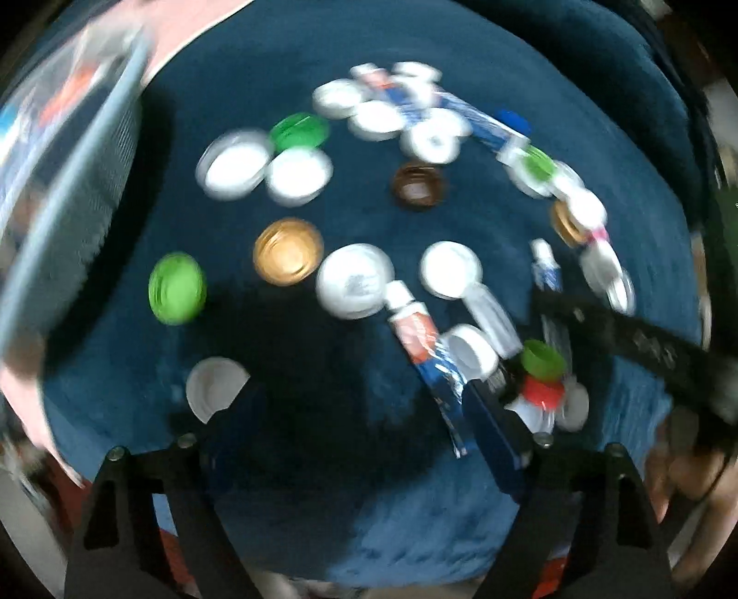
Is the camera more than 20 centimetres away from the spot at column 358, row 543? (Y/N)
N
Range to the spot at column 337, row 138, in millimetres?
152 millimetres
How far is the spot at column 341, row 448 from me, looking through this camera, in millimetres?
127 millimetres
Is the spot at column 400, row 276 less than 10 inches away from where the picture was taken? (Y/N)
Y
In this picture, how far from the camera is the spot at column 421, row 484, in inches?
5.2 inches
